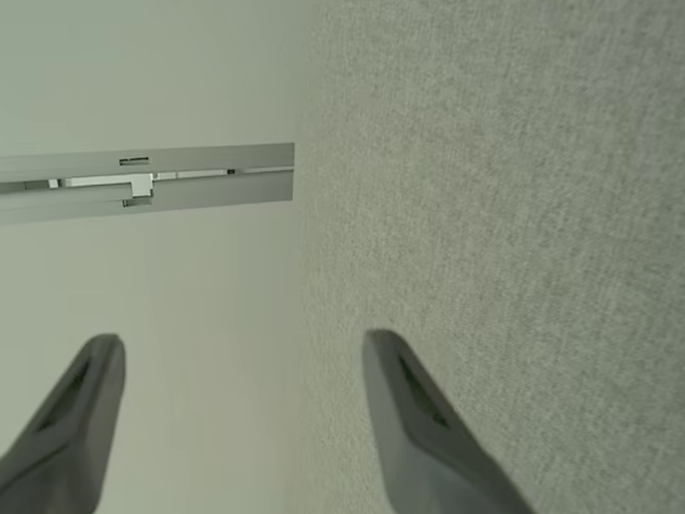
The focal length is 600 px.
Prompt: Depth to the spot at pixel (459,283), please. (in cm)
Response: 21.5 centimetres

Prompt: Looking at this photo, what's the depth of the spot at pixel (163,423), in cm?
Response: 89.4 centimetres

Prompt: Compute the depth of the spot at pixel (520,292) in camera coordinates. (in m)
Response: 0.187 metres

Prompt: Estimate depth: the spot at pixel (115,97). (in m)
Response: 0.667 metres

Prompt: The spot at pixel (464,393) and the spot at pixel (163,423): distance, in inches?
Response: 30.7 inches

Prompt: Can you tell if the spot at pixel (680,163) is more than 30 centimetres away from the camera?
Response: no

